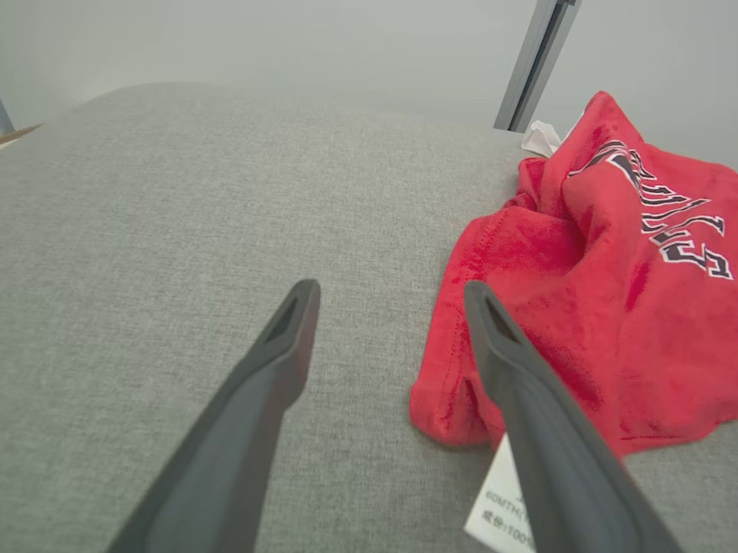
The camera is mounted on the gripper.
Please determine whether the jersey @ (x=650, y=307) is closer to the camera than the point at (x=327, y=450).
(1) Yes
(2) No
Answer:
(2) No
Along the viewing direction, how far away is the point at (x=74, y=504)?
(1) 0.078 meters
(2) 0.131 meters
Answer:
(2) 0.131 meters
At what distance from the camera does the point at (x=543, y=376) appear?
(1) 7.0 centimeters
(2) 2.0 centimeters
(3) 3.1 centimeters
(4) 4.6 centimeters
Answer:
(1) 7.0 centimeters
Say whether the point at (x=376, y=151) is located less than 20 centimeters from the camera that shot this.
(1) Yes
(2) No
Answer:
(2) No
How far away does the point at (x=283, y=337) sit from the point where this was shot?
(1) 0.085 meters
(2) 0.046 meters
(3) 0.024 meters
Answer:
(1) 0.085 meters
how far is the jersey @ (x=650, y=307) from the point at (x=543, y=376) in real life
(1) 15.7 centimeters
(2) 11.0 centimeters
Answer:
(1) 15.7 centimeters
